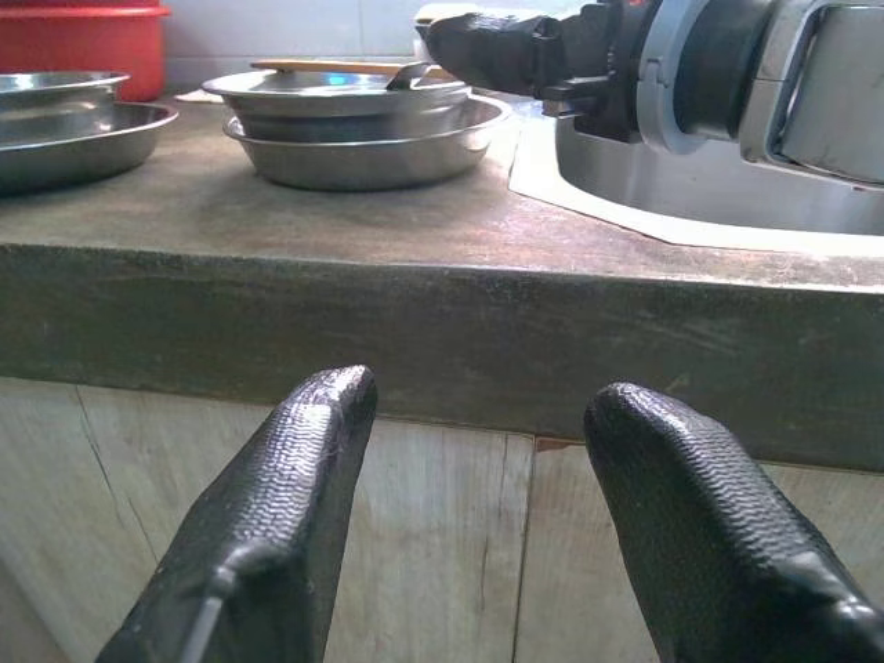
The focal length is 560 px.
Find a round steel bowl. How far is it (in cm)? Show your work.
Pixel: (406, 162)
Edge pixels: (252, 159), (492, 136)
Size in the image = √((492 - 252)² + (159 - 136)²) = 241 px
Real size ≈ 13.5 cm
Distance from the camera = focal length × real size / size in the image = 560 × 13.5 / 241 = 31.4 cm
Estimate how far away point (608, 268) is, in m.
0.208
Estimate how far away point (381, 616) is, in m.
0.382
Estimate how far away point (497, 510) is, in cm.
30.4
